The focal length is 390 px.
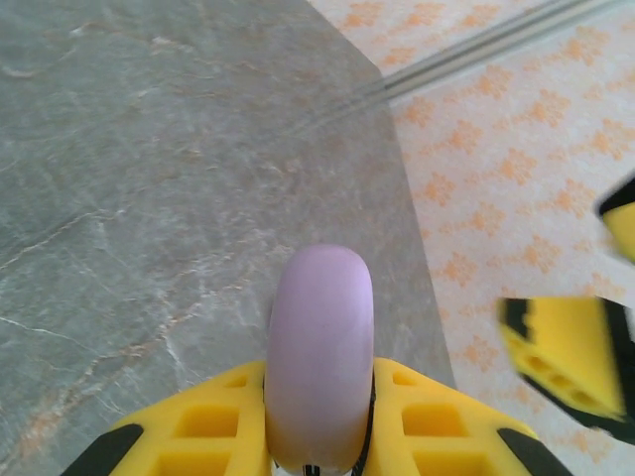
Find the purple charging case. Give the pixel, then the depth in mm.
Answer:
(319,328), 67 mm

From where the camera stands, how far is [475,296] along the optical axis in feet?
2.113

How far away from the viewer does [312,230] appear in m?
0.337

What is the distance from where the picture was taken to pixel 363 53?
0.588 meters

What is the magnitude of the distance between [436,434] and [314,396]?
0.079 ft

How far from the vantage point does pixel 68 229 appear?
16.4cm

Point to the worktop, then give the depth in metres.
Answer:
(150,198), 0.203 metres

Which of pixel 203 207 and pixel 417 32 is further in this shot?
pixel 417 32

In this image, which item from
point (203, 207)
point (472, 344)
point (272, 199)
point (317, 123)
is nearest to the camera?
point (203, 207)

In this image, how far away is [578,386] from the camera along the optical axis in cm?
17.1

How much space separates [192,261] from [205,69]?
0.136 metres

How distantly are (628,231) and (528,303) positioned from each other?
0.230 ft

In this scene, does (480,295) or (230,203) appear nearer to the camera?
(230,203)

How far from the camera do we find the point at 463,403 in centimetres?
6.9

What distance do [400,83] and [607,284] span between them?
446mm

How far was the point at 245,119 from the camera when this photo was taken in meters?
0.291

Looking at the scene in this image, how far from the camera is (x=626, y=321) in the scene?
19.3 centimetres

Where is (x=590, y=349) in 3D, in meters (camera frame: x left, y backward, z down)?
(-0.129, -0.179, 0.051)

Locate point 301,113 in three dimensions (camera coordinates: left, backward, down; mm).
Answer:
(11, -370, -119)
